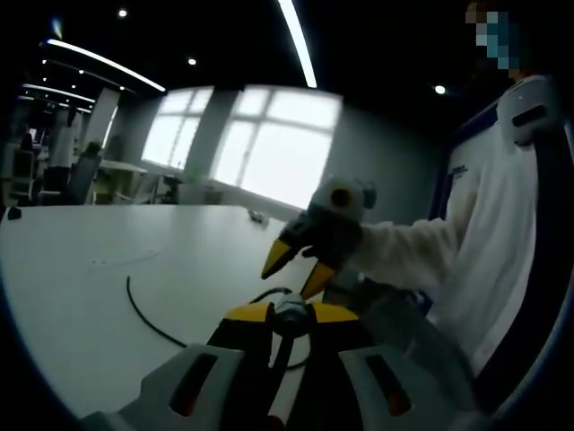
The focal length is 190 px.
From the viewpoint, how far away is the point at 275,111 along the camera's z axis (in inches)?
97.03

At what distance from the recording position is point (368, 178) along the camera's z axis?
2200mm

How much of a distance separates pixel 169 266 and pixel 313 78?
238.3 centimetres

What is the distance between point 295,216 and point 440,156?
88.59 inches

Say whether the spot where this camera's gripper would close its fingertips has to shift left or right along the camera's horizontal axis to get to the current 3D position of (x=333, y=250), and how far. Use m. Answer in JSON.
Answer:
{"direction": "right", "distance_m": 0.051}

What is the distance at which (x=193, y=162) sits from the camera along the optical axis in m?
2.780

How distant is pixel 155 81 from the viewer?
2.543 m

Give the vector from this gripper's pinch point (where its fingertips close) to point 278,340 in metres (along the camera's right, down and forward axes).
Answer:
(-0.030, 0.233, 0.264)

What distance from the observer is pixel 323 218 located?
253mm

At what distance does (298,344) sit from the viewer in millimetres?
383

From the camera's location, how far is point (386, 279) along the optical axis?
0.307 m

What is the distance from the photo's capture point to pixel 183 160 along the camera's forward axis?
2836 mm

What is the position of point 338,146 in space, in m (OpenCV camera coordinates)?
(0.627, -0.899, 2.266)

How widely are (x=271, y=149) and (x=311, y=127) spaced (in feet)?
2.099

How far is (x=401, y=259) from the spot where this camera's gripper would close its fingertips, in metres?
0.266

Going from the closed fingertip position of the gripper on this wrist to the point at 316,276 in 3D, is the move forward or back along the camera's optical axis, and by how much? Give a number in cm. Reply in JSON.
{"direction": "forward", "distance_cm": 9.5}

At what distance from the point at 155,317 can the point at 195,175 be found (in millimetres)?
2907

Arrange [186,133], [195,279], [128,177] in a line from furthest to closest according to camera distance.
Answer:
[186,133], [128,177], [195,279]

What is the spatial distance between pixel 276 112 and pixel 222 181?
130.9cm

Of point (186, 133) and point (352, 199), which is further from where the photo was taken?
point (186, 133)

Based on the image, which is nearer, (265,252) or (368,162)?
(265,252)

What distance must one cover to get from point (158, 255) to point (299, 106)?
257.3cm

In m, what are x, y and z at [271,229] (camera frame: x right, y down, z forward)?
(-0.151, 0.102, 1.561)

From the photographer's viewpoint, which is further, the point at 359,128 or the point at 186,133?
the point at 186,133

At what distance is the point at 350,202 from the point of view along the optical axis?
23.9 cm

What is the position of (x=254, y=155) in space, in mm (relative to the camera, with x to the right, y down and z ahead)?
(-505, -874, 2589)

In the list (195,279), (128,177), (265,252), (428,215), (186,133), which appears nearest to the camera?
(195,279)
